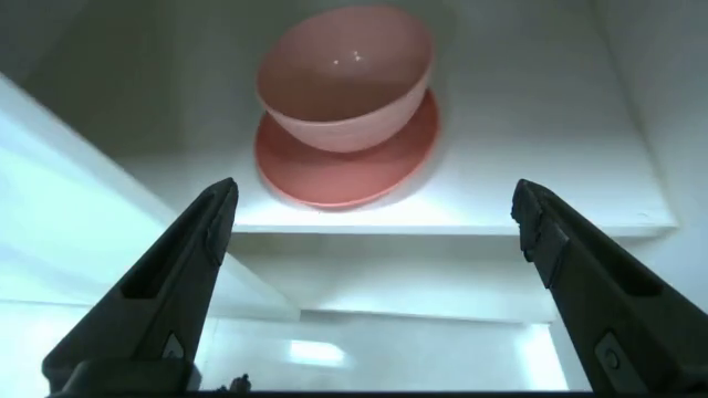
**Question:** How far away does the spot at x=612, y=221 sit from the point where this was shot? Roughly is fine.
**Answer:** Approximately 23 centimetres.

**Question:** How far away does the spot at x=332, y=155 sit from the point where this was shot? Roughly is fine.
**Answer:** Approximately 29 centimetres.

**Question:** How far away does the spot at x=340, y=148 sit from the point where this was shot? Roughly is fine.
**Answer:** Approximately 28 centimetres.

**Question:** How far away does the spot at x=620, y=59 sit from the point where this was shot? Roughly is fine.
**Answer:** Approximately 29 centimetres.

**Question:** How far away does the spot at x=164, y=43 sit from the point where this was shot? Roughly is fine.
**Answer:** Approximately 46 centimetres.

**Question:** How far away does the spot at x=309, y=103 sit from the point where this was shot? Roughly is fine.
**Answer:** Approximately 32 centimetres.

